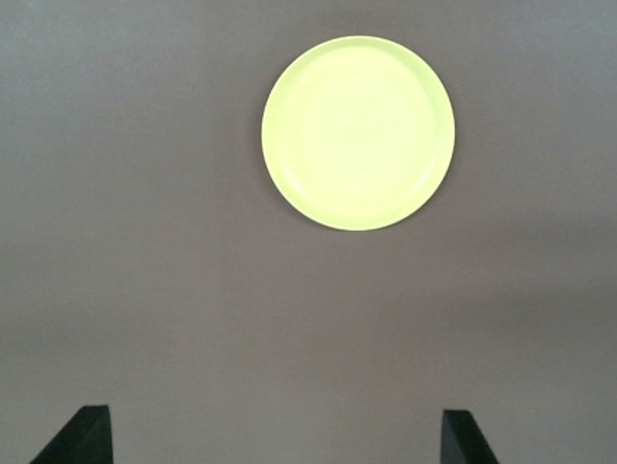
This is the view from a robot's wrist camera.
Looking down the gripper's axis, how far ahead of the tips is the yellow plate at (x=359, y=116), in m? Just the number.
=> 0.392
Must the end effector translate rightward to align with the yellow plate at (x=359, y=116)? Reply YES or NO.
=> YES.
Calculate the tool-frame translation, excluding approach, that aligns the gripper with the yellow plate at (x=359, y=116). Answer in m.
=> 0.054 to the right and 0.114 up
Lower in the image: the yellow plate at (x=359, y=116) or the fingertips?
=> The fingertips.
